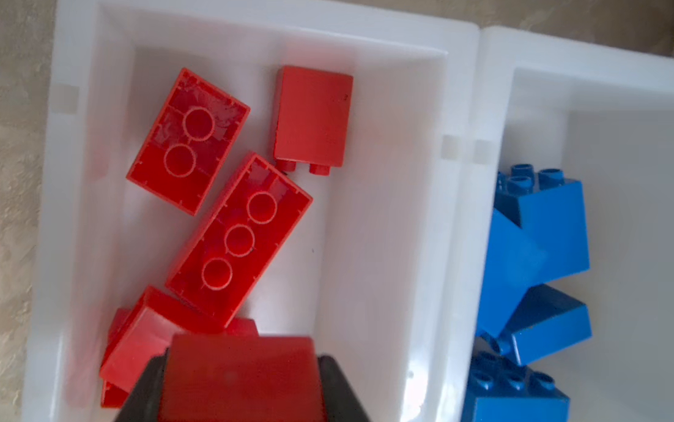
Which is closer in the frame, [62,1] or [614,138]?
[62,1]

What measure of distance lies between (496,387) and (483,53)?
151 millimetres

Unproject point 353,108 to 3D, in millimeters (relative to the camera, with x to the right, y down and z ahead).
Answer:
(6, -43, 184)

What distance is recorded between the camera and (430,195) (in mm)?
134

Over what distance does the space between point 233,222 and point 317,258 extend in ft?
0.17

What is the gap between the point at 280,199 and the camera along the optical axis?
175 mm

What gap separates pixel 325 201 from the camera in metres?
0.20

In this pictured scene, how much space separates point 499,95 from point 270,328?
14.0 centimetres

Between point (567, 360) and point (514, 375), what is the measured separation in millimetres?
32

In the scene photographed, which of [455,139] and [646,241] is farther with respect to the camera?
[646,241]

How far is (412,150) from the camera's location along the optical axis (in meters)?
0.14

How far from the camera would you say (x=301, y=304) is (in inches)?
8.32

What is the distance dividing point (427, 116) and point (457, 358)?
71 mm

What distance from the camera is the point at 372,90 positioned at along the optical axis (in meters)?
0.17

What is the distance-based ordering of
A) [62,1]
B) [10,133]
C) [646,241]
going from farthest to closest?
[646,241], [10,133], [62,1]

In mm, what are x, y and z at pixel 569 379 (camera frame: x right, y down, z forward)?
(106, 72, 241)

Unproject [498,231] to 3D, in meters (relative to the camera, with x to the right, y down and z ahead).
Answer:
(0.059, 0.005, 0.178)

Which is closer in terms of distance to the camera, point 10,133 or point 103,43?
point 103,43

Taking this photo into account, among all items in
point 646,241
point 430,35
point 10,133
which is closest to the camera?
point 430,35

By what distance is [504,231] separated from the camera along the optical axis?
0.18 m

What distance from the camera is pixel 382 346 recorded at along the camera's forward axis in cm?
15.4

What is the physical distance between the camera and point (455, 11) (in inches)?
8.29

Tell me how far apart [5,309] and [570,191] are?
0.840 ft
